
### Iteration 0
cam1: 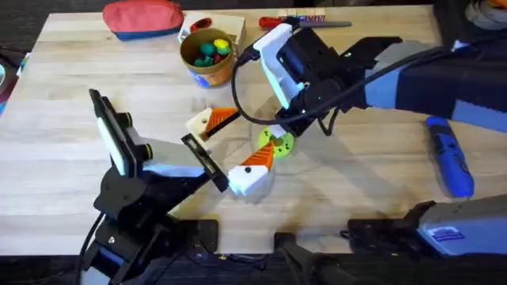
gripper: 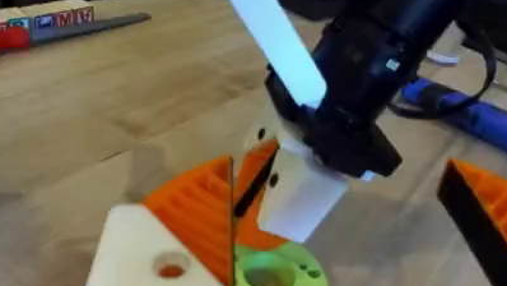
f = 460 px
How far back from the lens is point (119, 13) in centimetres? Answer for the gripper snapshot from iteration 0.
70 centimetres

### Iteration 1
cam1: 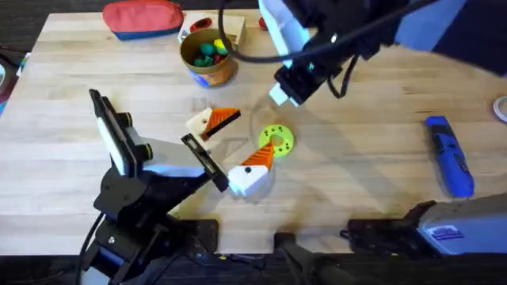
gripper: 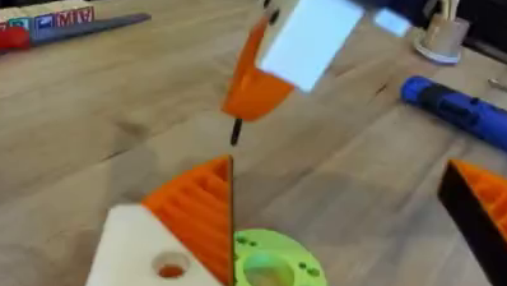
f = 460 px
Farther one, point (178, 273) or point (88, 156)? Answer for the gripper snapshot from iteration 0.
point (88, 156)
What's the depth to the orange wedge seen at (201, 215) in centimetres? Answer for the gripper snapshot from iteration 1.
13 centimetres
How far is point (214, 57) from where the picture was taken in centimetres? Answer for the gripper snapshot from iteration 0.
64 centimetres
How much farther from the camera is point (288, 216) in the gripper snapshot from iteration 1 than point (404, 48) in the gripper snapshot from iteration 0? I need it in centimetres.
19 centimetres
